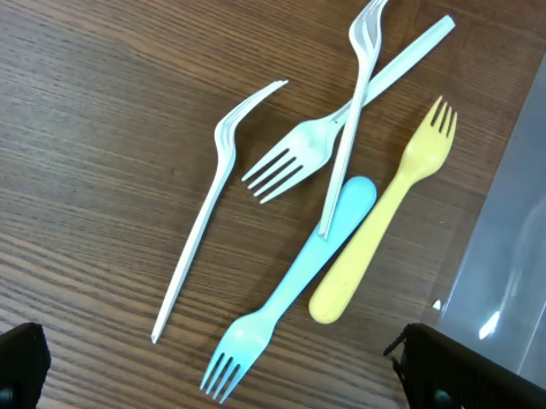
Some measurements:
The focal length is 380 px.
The lateral move that lines the hand up with the blue fork at (290, 289) is 3.8 cm to the right.
Along the tool axis, the blue fork at (290, 289) sits beyond the tool tip by 10.8 cm.
From the hand's current position, the yellow fork at (388, 220) is to the right.
The range from the camera to the yellow fork at (388, 220) is 23.0 cm.
